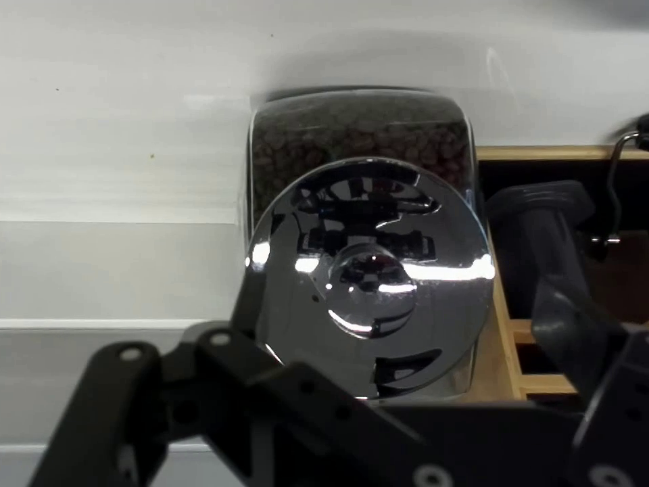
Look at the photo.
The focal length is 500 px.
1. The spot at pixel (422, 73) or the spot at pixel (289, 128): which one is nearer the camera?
spot at pixel (289, 128)
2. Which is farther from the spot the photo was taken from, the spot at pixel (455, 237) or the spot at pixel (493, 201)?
spot at pixel (493, 201)
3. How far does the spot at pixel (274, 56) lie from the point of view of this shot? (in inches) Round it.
13
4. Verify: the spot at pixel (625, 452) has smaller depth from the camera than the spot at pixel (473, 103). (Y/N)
Y
